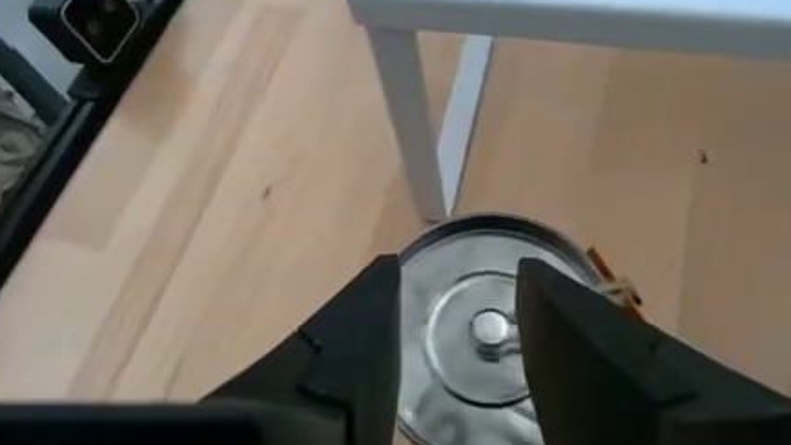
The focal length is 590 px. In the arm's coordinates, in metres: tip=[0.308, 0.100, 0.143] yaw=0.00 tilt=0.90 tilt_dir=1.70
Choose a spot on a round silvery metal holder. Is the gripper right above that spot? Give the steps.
Round silvery metal holder: pixel (485, 340)
Where the gripper would land: (486, 373)
Error right in the image ~ 0.001 m
Error up in the image ~ 0.009 m
Image right, in the arm's axes = (cos(yaw), sin(yaw)) = (cos(0.00), sin(0.00)) = (1.000, 0.000)
Image up, in the arm's axes = (-sin(yaw), cos(yaw)) = (0.000, 1.000)
Move = error right * image right + error up * image up = 0.001 * (1.000, 0.000) + 0.009 * (0.000, 1.000) = (0.001, 0.009) m
Goal = tip + move = (0.308, 0.100) + (0.001, 0.009) = (0.309, 0.109) m
Distance to move = sqrt(0.001**2 + 0.009**2) = 0.009 m
Lined up (within 0.02 m)? 0.009 < 0.02, so yes
